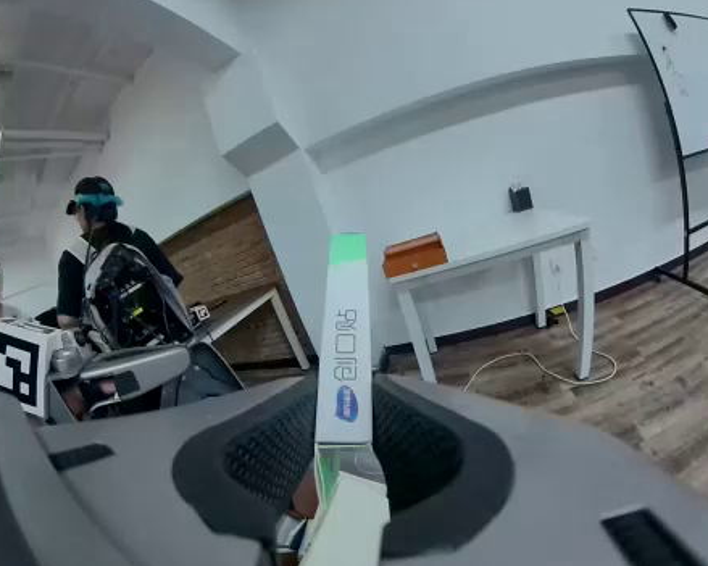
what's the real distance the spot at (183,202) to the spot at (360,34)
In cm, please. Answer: around 183.5 cm
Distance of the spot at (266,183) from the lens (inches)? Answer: around 55.5 in
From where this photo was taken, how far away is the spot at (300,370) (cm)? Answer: around 209.3 cm
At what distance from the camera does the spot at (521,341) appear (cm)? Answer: around 142.2 cm
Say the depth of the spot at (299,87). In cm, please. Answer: around 119.5 cm
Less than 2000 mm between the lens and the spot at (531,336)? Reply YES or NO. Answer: YES
